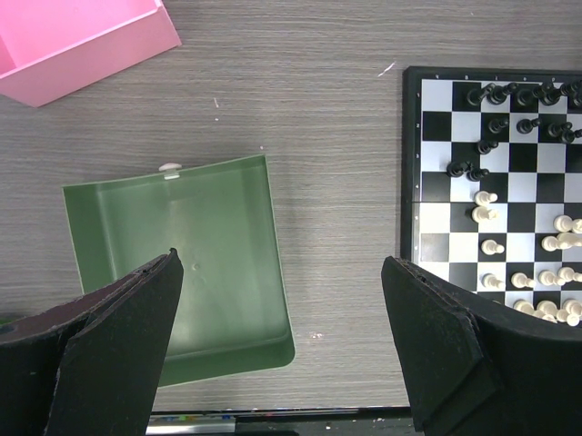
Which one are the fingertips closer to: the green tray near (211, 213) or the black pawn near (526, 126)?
The green tray.
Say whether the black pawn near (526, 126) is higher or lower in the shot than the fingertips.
Higher.
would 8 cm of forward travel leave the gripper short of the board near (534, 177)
Yes.
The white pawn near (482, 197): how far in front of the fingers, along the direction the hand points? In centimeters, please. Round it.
17 cm.
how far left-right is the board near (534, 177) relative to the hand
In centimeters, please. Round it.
Right 26 cm.
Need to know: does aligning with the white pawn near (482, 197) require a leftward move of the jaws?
No.
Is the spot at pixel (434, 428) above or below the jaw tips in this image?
Below.
